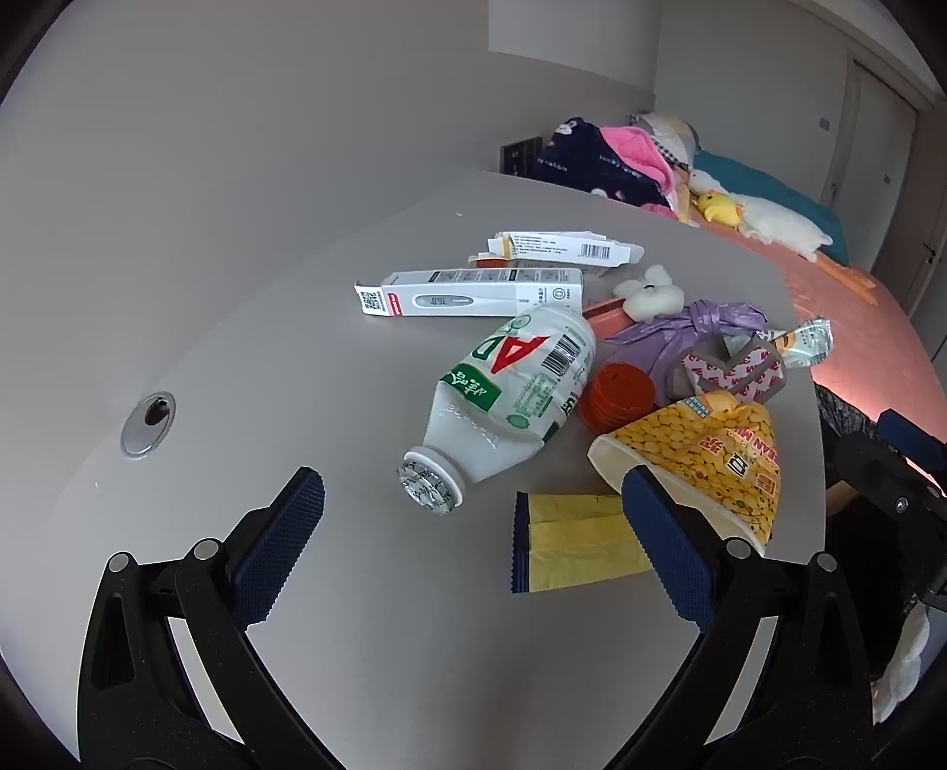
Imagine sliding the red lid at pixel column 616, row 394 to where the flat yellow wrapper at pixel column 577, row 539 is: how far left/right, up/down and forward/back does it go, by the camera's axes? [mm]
27mm to the left, 66mm down and 29mm back

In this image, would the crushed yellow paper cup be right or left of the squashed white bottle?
right

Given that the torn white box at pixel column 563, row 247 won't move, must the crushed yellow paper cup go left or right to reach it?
left

